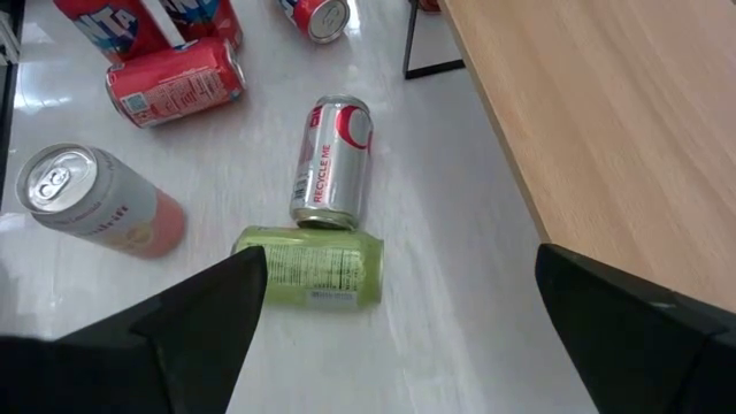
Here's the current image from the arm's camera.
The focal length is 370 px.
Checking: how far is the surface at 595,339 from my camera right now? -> 8.3 cm
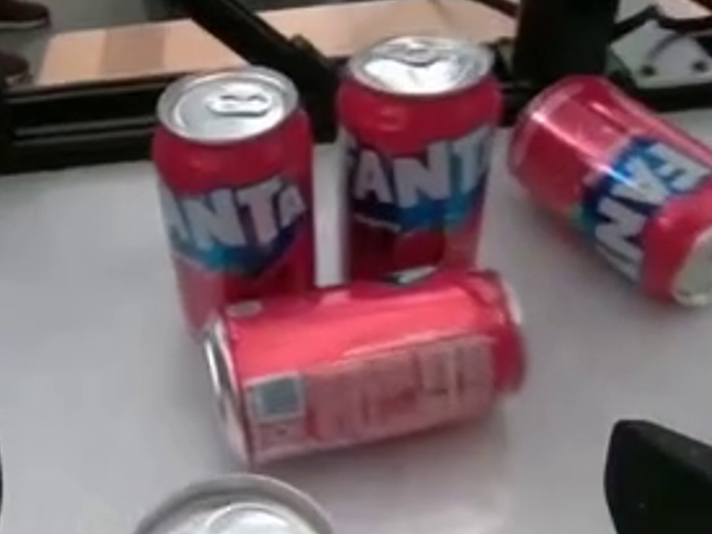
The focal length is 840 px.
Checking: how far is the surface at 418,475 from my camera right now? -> 34.6 cm
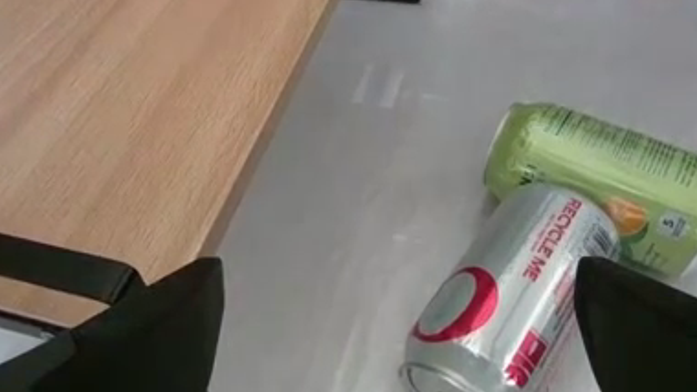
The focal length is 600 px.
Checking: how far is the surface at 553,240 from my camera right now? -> 27.6 cm
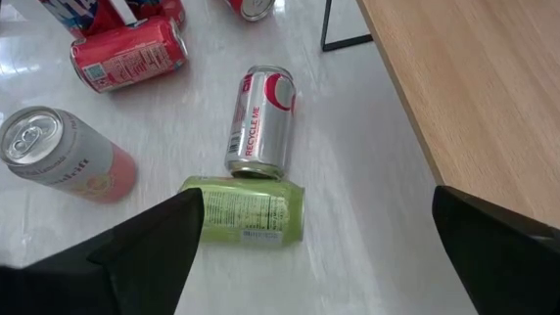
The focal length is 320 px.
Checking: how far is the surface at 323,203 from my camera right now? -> 35.3 cm
